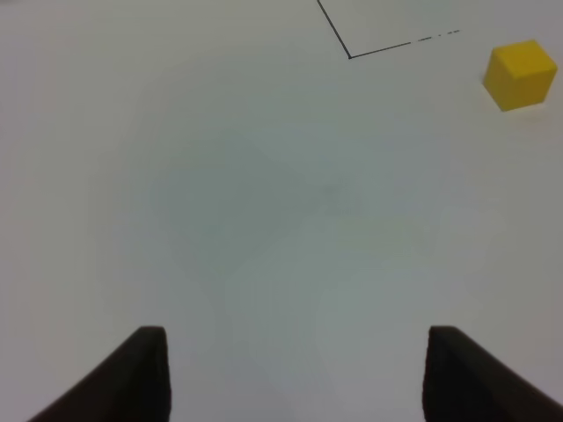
1. Is the yellow cube at (521, 72) less than 63 centimeters from where the fingers end? Answer yes or no.
yes
